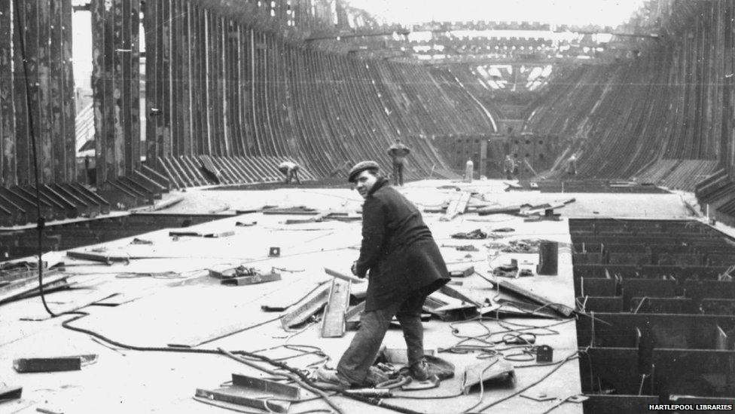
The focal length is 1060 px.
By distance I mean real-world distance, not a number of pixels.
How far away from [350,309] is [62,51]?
50.3ft

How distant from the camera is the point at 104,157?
25.0 m

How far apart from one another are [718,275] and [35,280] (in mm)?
8056

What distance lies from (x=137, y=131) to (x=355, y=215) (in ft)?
24.4

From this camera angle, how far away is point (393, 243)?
695 cm

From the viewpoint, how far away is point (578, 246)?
1678 cm

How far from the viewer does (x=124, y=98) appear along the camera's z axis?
26016 mm

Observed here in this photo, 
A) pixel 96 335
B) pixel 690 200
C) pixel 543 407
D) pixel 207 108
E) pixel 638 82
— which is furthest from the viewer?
pixel 638 82

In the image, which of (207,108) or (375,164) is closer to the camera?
(375,164)

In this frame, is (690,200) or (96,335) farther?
(690,200)

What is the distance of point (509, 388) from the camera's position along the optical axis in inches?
271

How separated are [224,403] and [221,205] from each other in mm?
18522

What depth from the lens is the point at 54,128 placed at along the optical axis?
22.3 meters

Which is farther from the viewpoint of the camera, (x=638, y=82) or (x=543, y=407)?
(x=638, y=82)

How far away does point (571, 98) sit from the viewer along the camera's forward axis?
57094 millimetres

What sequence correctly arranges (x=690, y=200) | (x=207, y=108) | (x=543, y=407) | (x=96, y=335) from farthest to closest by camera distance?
(x=207, y=108)
(x=690, y=200)
(x=96, y=335)
(x=543, y=407)

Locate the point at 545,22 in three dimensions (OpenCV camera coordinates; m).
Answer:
(6.83, -7.07, 40.56)

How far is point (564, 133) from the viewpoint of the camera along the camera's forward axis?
2085 inches

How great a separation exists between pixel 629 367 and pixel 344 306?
252 centimetres

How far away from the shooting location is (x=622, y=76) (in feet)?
168

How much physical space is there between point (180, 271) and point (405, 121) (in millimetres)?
37410

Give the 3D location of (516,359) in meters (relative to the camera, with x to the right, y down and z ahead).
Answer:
(1.10, 1.11, 7.75)

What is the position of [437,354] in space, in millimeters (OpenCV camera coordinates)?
(519, 1099, 7879)
